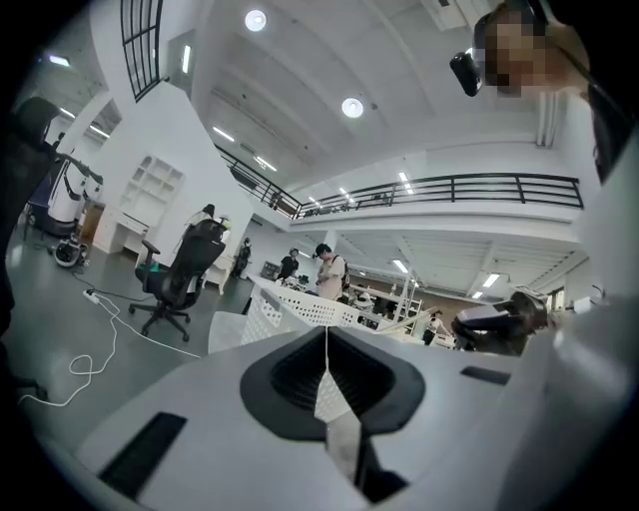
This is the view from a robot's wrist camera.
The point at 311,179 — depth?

6.32 m.

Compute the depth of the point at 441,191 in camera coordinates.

Depth: 2.39 m.

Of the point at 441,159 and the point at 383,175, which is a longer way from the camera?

The point at 383,175.

